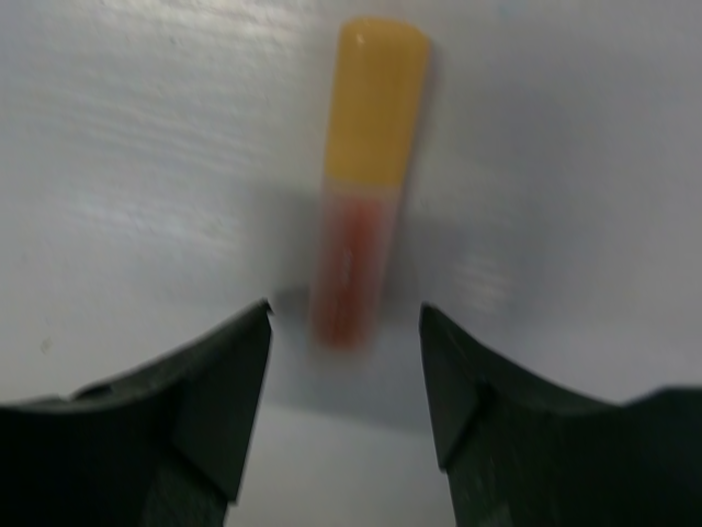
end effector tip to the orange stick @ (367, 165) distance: 2 inches.
